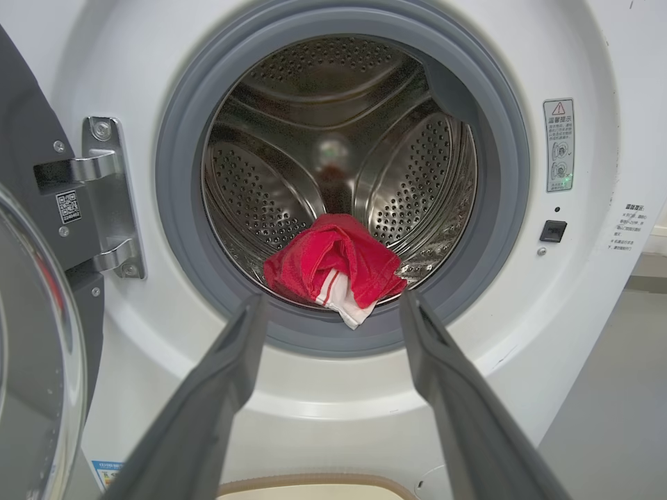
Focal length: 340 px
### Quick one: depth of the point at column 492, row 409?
6.3 centimetres

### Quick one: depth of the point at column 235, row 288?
33.4 centimetres

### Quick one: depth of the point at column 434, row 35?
23.0 centimetres

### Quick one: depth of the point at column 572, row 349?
35.5 centimetres

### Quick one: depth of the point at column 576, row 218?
30.5 centimetres

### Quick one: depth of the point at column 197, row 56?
23.1 centimetres

